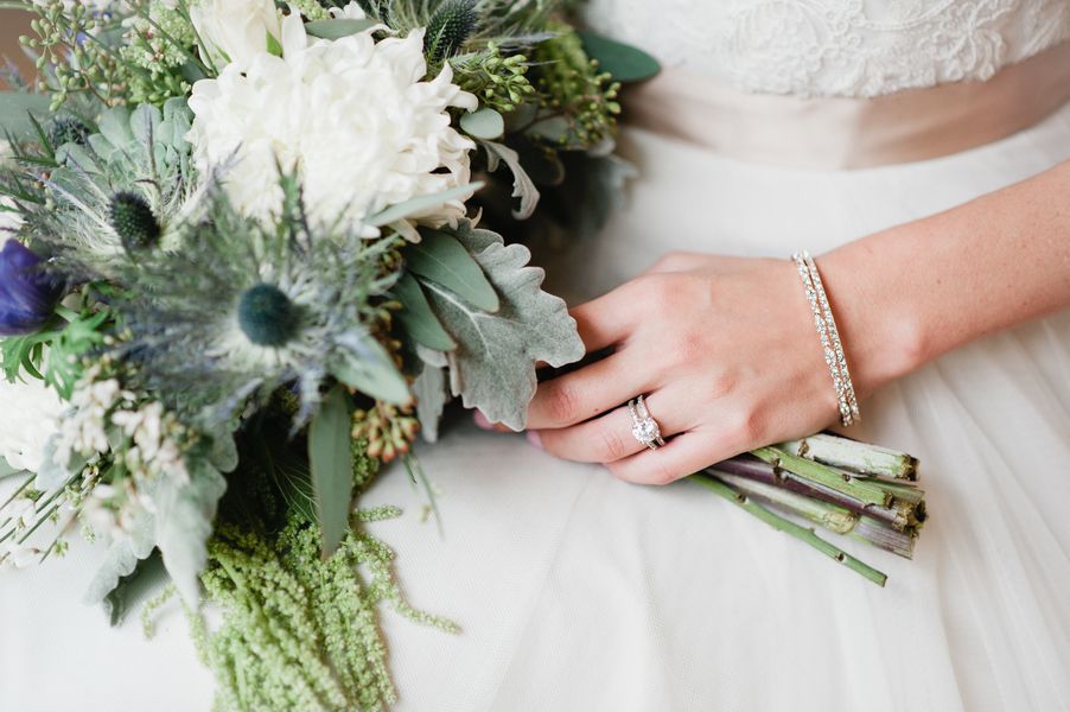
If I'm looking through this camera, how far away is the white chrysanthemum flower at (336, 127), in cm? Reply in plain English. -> 34.5 centimeters or so.
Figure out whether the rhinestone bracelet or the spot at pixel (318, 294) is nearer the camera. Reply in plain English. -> It's the spot at pixel (318, 294).
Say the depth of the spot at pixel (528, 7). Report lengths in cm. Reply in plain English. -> Approximately 47.5 centimeters.
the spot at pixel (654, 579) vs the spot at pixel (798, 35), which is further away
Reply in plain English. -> The spot at pixel (798, 35) is the more distant one.
